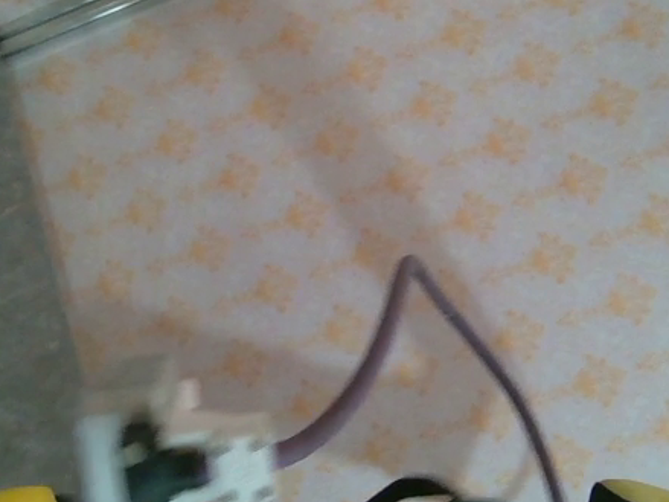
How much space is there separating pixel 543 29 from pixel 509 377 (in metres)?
0.40

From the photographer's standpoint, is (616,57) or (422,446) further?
(616,57)

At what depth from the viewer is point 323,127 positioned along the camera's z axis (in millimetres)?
719

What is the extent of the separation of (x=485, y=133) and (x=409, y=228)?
13.8cm

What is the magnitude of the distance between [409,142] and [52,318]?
438 millimetres

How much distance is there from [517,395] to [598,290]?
14.4cm

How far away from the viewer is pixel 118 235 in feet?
2.39

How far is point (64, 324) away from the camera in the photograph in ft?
2.10

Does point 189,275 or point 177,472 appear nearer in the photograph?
point 177,472

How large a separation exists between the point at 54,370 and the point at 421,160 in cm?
45.6

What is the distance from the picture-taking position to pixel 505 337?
2.159 feet

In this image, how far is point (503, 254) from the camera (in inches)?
26.49

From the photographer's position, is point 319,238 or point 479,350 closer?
point 479,350

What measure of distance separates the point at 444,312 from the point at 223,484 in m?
0.54

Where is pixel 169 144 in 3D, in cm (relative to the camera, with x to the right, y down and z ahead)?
(-20.2, -13.0, 73.9)

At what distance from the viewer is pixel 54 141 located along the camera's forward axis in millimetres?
759

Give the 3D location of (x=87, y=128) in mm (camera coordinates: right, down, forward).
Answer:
(-311, -153, 756)

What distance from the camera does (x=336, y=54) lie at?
731mm

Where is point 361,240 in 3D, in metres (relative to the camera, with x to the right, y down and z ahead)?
(0.031, -0.012, 0.693)

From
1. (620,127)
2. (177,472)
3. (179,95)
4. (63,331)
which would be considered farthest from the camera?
(179,95)

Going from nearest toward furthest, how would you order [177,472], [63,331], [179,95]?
[177,472]
[63,331]
[179,95]

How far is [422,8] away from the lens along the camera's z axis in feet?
2.39

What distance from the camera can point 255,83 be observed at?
29.03 inches
